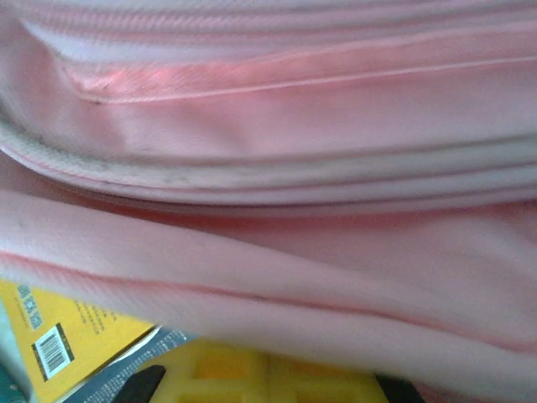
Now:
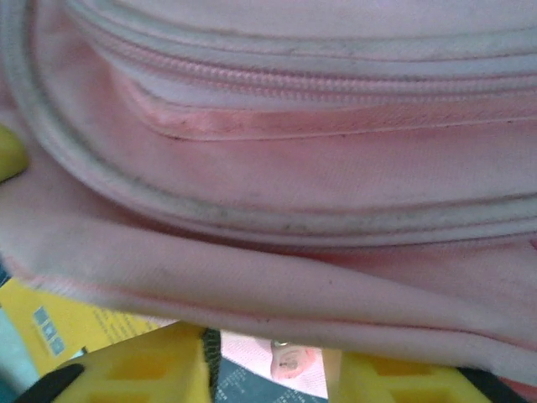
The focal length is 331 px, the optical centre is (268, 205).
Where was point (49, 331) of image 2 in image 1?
[29, 305]
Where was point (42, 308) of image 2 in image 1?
[25, 283]
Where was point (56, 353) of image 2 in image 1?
[35, 326]
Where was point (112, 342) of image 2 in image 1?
[83, 320]
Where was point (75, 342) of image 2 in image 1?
[52, 318]
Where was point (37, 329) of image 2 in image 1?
[19, 302]
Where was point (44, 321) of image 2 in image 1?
[26, 295]
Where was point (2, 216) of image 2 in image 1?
out of view
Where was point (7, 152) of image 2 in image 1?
moved
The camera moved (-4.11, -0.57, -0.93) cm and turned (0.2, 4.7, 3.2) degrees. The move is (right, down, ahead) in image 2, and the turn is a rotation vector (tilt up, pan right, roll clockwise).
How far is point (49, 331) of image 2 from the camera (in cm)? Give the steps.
Match in image 1: (29, 305)
Lens distortion: small
Without the rotation = (29, 305) rotated by (-0.2, -4.7, -3.2) degrees = (-9, 328)
Disparity in x = -9 - 49 = -58 px
Pixels from centre = -9 - 268 = -277 px
Depth = (focal length · move right - pixels from centre · move ahead) / disparity = (331 · (-4.11) - (-277) · (-0.93)) / (-58) = (-1360.41 - 257.61) / (-58) = -1618.02 / (-58) = 27.9 cm
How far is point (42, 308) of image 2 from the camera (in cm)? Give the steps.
Match in image 1: (25, 283)
Lens distortion: small
Without the rotation = (25, 283) rotated by (-0.2, -4.7, -3.2) degrees = (-15, 305)
Disparity in x = -15 - 42 = -57 px
Pixels from centre = -15 - 268 = -283 px
Depth = (focal length · move right - pixels from centre · move ahead) / disparity = (331 · (-4.11) - (-283) · (-0.93)) / (-57) = (-1360.41 - 263.19) / (-57) = -1623.6 / (-57) = 28.5 cm
